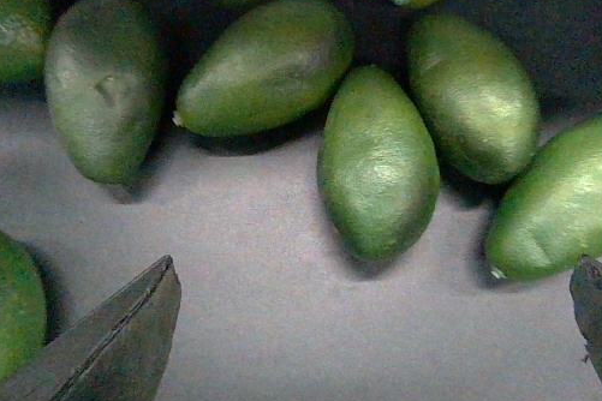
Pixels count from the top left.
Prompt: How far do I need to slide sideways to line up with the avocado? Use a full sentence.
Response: The arm's lateral step to align the jaws with the avocado is 0.014 meters right.

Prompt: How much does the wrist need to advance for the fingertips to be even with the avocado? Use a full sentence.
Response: Moving straight along its axis, the tool tip reaches the level of the avocado after 0.097 meters.

